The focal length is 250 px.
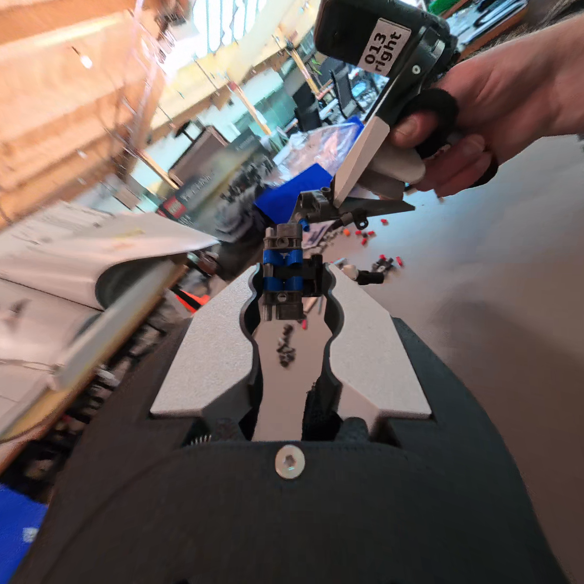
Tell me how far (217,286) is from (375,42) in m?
3.652

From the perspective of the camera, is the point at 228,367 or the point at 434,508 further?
the point at 228,367

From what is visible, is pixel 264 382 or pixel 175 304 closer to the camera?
pixel 264 382

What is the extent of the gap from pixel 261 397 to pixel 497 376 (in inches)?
9.05

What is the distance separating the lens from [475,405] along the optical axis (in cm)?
6.3

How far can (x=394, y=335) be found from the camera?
0.277 ft

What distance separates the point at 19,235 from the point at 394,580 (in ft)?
2.038

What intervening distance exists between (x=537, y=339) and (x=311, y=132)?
69.9cm

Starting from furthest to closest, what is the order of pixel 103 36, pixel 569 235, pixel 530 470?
pixel 103 36 → pixel 569 235 → pixel 530 470

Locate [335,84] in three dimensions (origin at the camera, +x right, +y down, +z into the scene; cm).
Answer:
(47.2, -227.9, 269.0)

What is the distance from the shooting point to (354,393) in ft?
0.217

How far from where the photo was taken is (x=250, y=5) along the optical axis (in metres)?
4.937

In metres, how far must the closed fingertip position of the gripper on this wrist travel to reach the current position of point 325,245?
0.320

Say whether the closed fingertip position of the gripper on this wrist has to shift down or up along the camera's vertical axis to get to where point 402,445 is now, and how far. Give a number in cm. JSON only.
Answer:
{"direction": "down", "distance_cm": 5.0}

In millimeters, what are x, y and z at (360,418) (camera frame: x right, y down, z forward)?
(18, 32, 62)

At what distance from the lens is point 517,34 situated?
3.456 ft

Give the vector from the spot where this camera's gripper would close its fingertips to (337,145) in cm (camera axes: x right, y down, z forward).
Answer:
(11.0, -34.2, 44.6)

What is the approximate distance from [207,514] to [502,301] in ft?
0.767

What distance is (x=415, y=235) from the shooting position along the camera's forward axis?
312 mm

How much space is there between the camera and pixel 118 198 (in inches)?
154.38

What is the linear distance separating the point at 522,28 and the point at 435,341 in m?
1.683

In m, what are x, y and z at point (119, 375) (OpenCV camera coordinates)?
(-2.568, 1.242, 3.645)

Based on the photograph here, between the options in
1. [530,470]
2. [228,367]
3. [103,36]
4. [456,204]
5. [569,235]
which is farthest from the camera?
[103,36]

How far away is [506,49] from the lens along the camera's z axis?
16.9 cm

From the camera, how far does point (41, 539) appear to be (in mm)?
43

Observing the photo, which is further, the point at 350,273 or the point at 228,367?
the point at 350,273

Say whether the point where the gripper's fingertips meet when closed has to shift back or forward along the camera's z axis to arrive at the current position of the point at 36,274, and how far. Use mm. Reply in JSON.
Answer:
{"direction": "forward", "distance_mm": 168}
